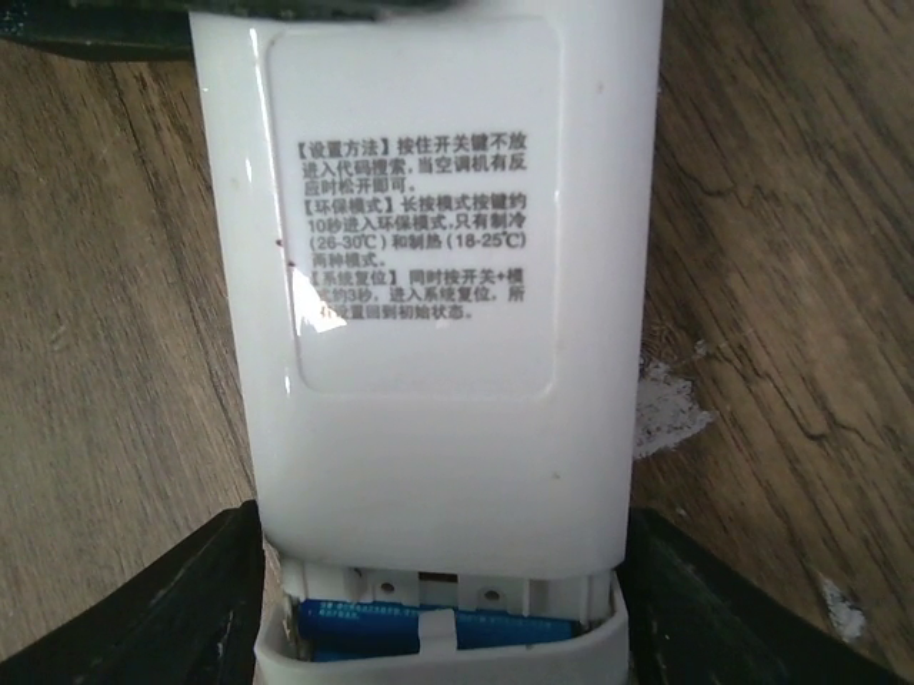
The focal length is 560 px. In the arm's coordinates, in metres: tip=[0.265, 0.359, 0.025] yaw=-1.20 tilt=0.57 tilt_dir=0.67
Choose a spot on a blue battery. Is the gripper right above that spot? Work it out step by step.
Blue battery: pixel (344, 631)
Spot straight below the gripper: (463, 543)
Error right in the picture ~ -0.015 m
Error up in the picture ~ -0.010 m
Picture right, in the arm's axes = (cos(yaw), sin(yaw)) = (cos(-1.20), sin(-1.20)) = (0.362, -0.932)
Picture up, in the arm's axes = (-sin(yaw), cos(yaw)) = (0.932, 0.362)
Move = error right * picture right + error up * picture up = -0.015 * (0.362, -0.932) + (-0.010) * (0.932, 0.362) = (-0.015, 0.010) m
Goal = tip + move = (0.265, 0.359) + (-0.015, 0.010) = (0.250, 0.369) m
Length of the move = sqrt((-0.015)**2 + 0.010**2) = 0.018 m
Lined up (within 0.02 m)? 0.018 < 0.02, so yes
